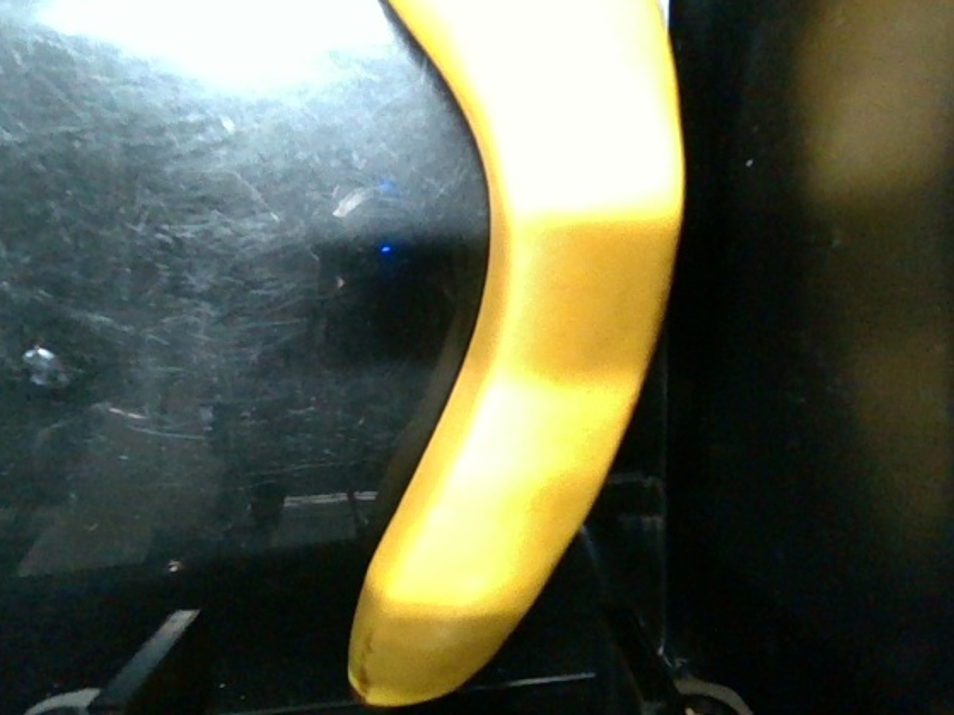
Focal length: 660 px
[request] I'm aiming for the banana @ (550, 45): left or right from here?
1. right
2. left
[reply] 1
